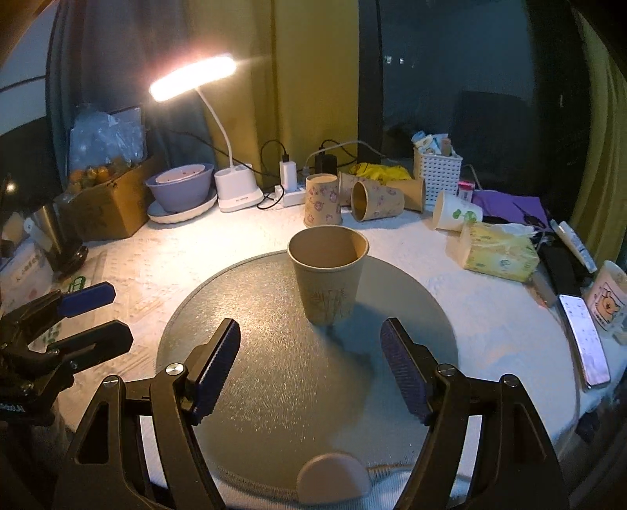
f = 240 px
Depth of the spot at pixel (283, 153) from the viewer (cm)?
50.8 cm
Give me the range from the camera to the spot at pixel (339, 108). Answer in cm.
45.3 cm
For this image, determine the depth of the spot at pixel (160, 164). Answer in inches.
20.1 in
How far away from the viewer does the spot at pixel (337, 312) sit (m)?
0.227 m
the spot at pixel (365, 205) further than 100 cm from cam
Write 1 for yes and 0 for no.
0
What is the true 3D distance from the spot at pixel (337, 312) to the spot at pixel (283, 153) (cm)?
40.9 cm
